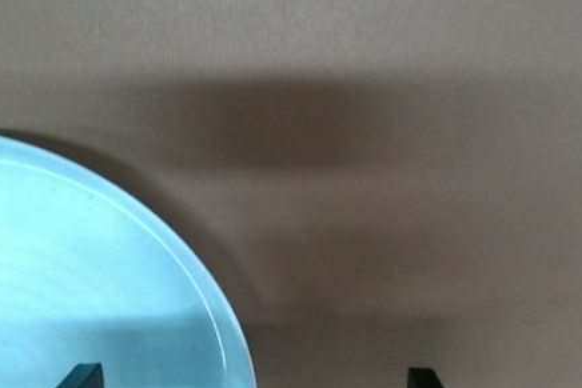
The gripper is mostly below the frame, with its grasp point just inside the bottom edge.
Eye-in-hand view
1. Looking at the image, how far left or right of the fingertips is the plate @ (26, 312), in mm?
left by 81 mm
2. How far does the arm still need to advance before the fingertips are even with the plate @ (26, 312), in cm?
1.5 cm
